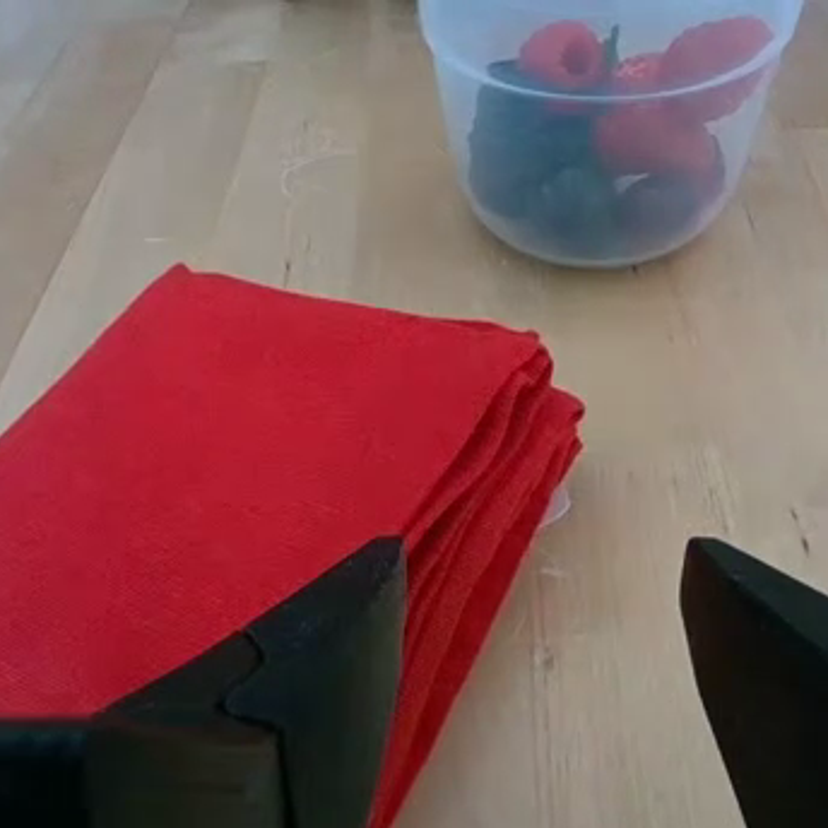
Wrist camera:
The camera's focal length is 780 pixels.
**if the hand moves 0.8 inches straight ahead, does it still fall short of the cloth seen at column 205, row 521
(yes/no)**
Yes.

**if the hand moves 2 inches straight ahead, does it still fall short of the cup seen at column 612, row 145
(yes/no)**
Yes.

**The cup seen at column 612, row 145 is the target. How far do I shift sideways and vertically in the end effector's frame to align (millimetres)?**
To line the gripper up with the cup seen at column 612, row 145 in its own frame, it should move 21 millimetres to the right and 58 millimetres up.

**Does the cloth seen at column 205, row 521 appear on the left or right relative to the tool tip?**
It's left for the cloth seen at column 205, row 521.

